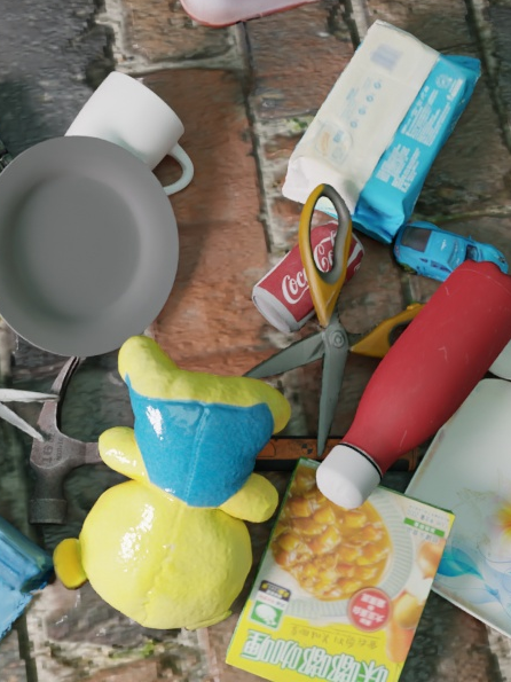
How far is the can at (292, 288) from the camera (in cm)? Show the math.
Edge pixels: (353, 235), (267, 321)
Actual span parallel to the image plane ≈ 10.5 cm
Span in pixels = √((353 - 267)² + (321 - 235)²) = 122 px
Focal length ≈ 1050 px
Distance from the camera = focal length × actual span / span in pixels = 1050 × 10.5 / 122 = 90.4 cm
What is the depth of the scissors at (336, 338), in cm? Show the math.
Edge pixels: (328, 184), (316, 456)
Actual span parallel to the image plane ≈ 22.5 cm
Span in pixels = √((328 - 316)² + (456 - 184)²) = 272 px
Distance from the camera = focal length × actual span / span in pixels = 1050 × 22.5 / 272 = 86.9 cm
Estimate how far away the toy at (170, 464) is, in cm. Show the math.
Edge pixels: (222, 375), (142, 626)
Actual span parallel to the image plane ≈ 19.7 cm
Span in pixels = √((222 - 142)² + (626 - 375)²) = 263 px
Distance from the camera = focal length × actual span / span in pixels = 1050 × 19.7 / 263 = 78.7 cm
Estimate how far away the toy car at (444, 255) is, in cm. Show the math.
Edge pixels: (397, 233), (507, 272)
Actual span parallel to the image plane ≈ 10.4 cm
Span in pixels = √((507 - 397)² + (272 - 233)²) = 117 px
Distance from the camera = focal length × actual span / span in pixels = 1050 × 10.4 / 117 = 93.3 cm
